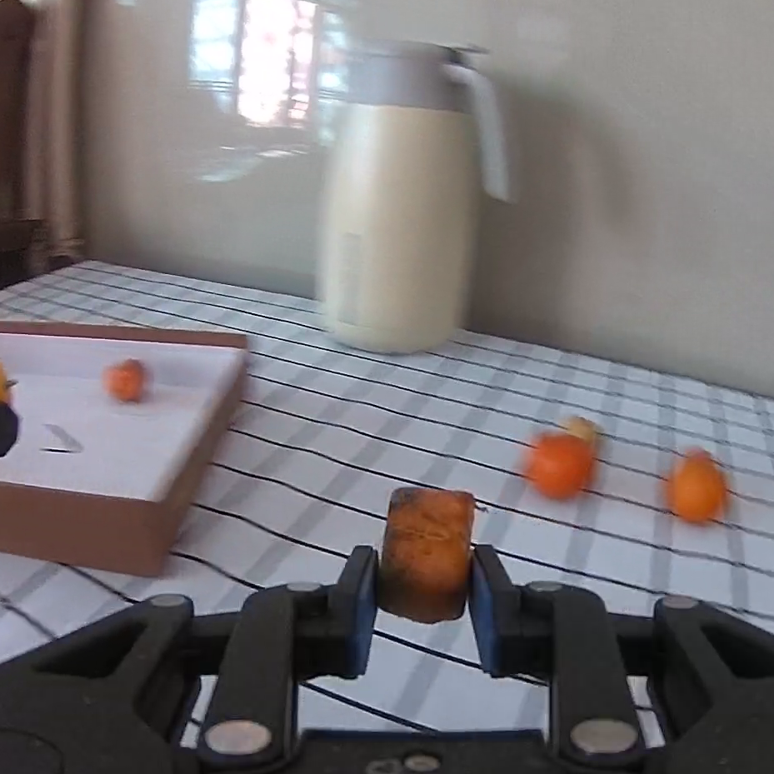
Question: Which is the narrower of the two in the real world, the small round orange fruit seen at (x=695, y=492) or the cream thermos jug?
[a] the cream thermos jug [b] the small round orange fruit
Answer: b

Question: Ignoring left and right, is the small round orange fruit seen at (x=695, y=492) up or down from the cream thermos jug in the picture?
[a] down [b] up
Answer: a

Question: in the image, relative to the small round orange fruit seen at (x=695, y=492), is the cream thermos jug left or right?
[a] right [b] left
Answer: b

